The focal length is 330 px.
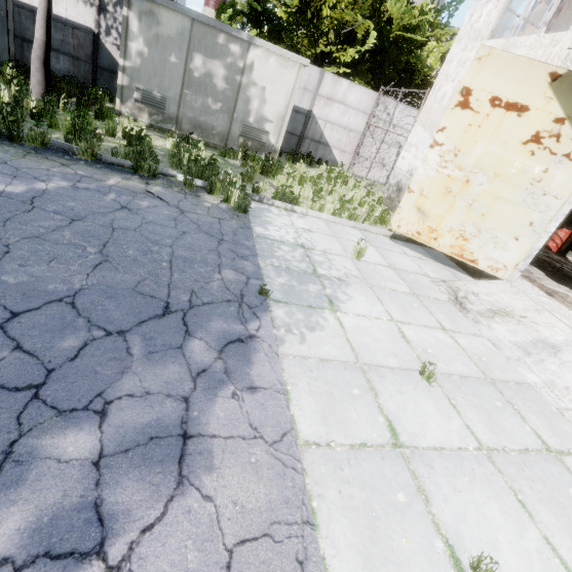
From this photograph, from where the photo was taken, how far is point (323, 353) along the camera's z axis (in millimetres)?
3742

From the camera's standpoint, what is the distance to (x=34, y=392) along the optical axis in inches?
91.8

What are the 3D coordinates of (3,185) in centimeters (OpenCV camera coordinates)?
(-393, -141, 455)

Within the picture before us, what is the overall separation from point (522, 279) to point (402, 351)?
18.6 feet

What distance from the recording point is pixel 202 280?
4177 mm

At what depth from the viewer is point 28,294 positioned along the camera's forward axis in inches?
120

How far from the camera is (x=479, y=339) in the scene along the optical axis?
5.35 meters

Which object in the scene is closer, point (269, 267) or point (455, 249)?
point (269, 267)

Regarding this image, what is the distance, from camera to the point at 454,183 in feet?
23.0

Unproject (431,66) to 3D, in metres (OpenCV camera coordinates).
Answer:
(7.00, -10.56, 15.41)

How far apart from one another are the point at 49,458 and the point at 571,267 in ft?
50.4

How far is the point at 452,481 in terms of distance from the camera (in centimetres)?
286

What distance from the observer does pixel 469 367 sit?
14.9 ft

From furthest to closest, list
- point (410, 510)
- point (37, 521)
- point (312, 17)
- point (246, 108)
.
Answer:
point (312, 17)
point (246, 108)
point (410, 510)
point (37, 521)

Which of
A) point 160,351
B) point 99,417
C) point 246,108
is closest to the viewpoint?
point 99,417

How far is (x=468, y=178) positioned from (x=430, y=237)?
1.45m

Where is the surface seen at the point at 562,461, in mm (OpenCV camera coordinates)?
(2928, 1856, 3528)

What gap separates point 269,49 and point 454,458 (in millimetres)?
11549

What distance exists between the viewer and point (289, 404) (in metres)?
2.98

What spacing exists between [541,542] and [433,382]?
1.60 meters

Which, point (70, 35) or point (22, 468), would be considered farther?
point (70, 35)

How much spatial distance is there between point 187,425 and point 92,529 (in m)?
0.79

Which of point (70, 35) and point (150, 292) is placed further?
point (70, 35)
